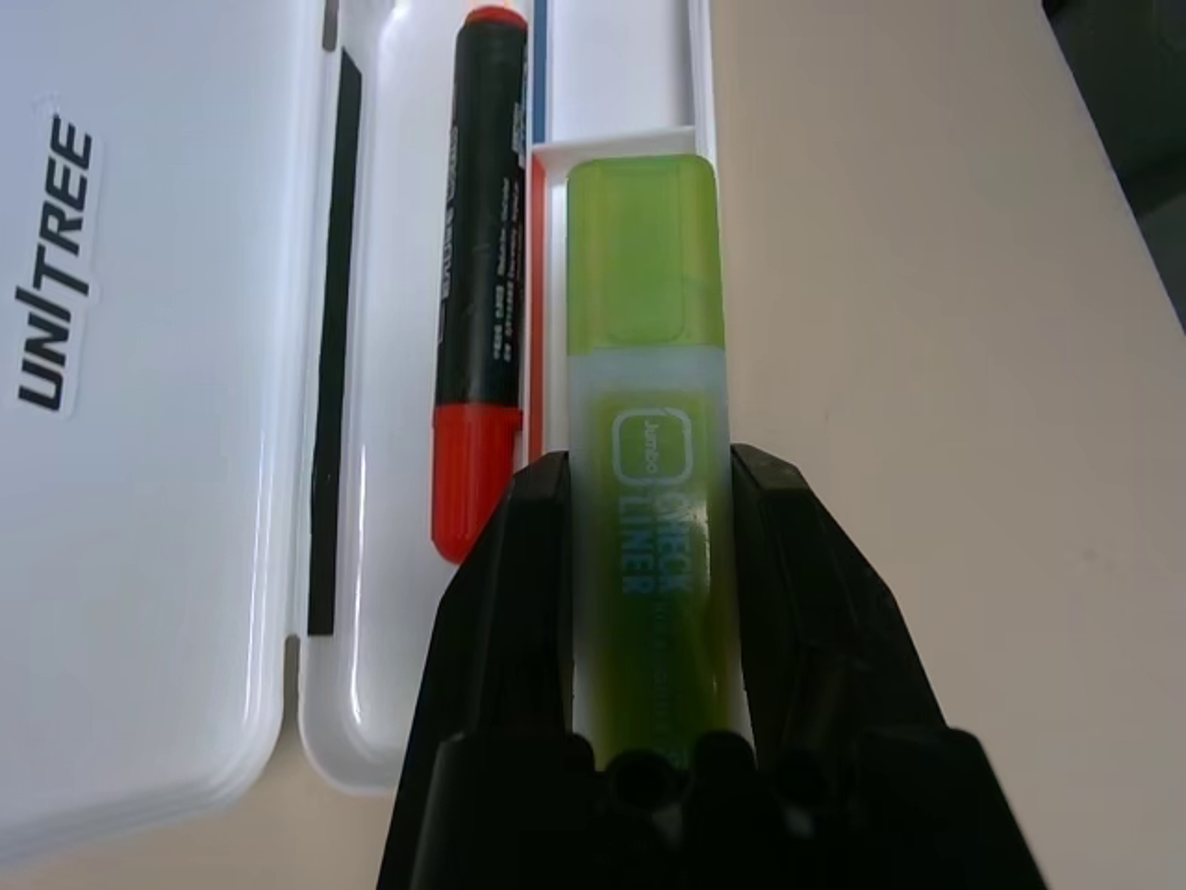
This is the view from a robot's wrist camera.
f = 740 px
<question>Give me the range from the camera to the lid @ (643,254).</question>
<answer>0.111 meters</answer>
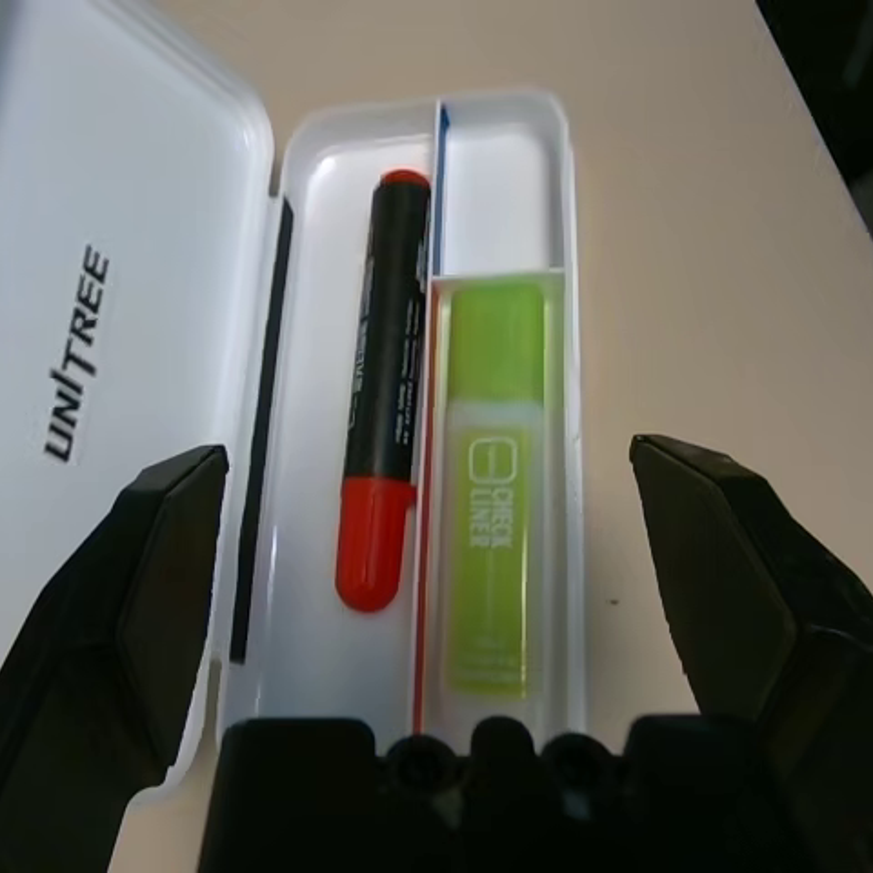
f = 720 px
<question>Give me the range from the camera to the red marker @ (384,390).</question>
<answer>0.188 meters</answer>
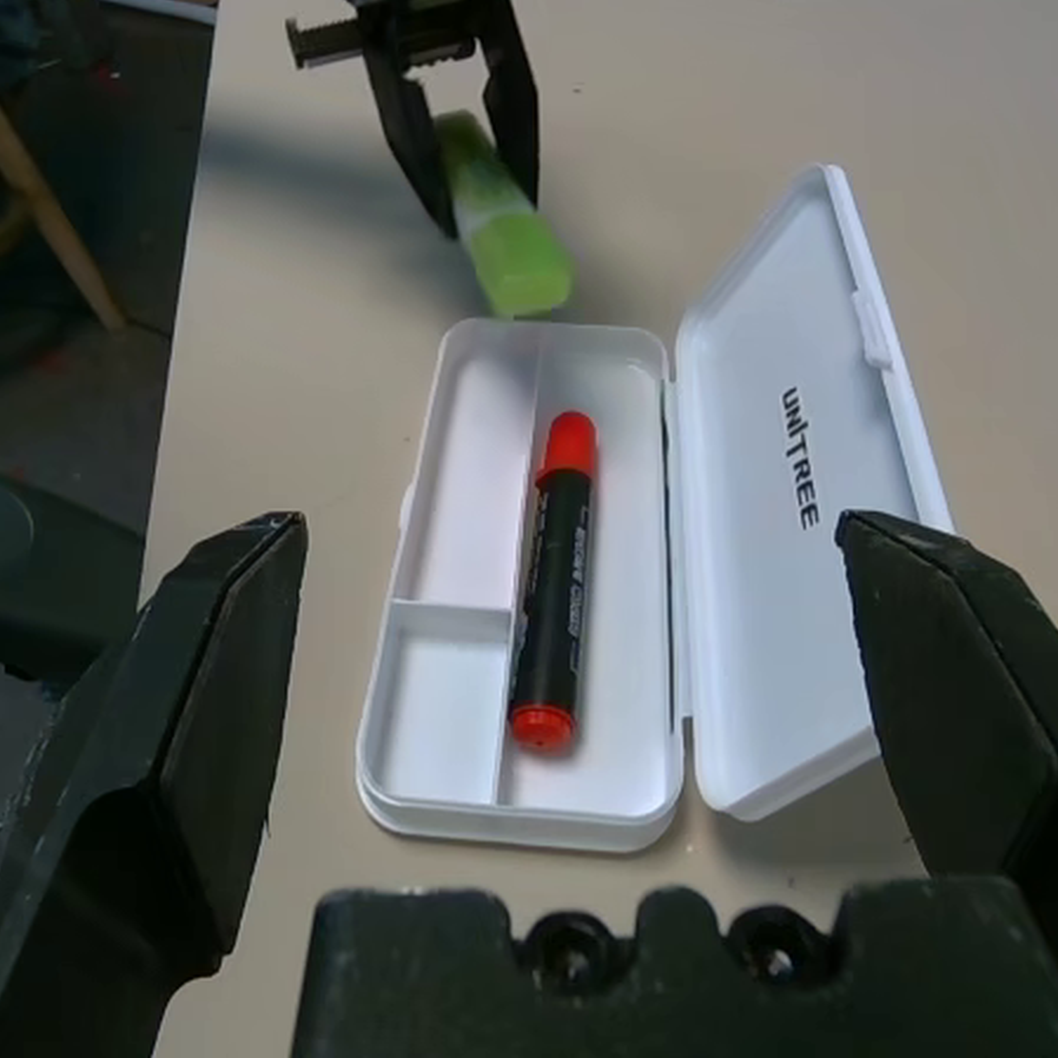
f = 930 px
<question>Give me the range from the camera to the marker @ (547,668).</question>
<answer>0.254 meters</answer>
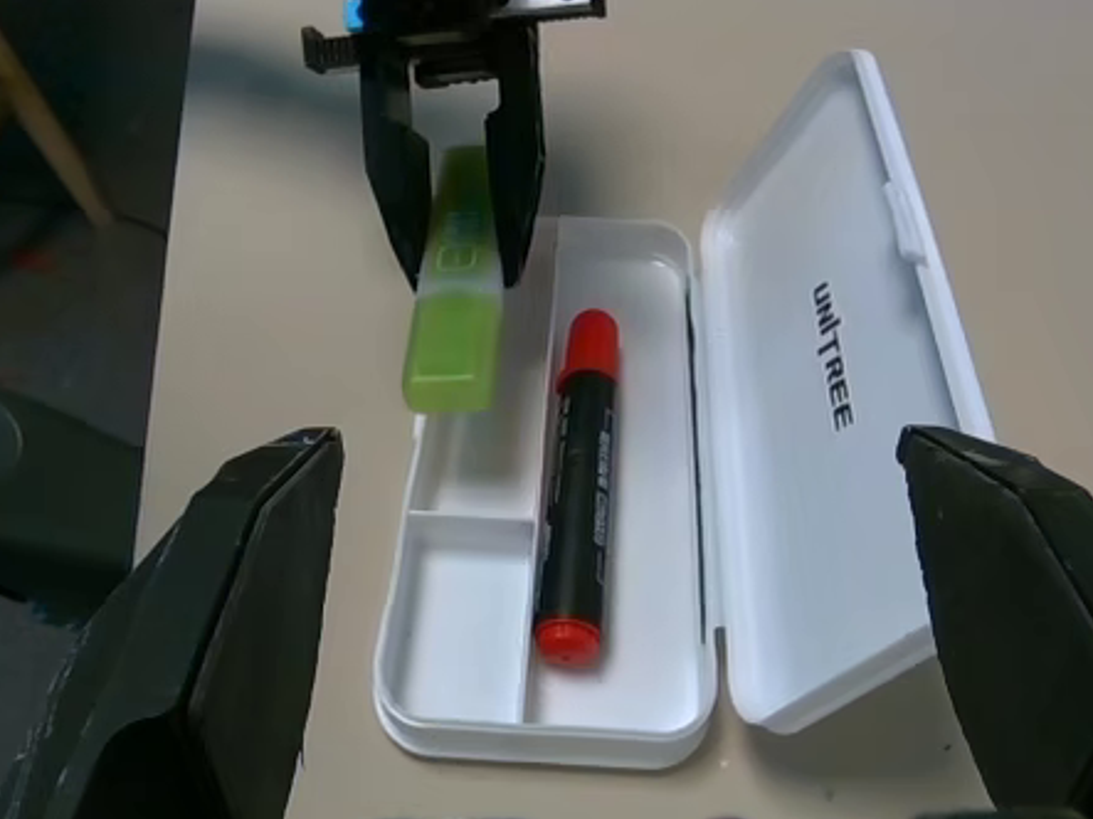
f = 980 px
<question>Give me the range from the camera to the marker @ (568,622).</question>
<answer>0.247 meters</answer>
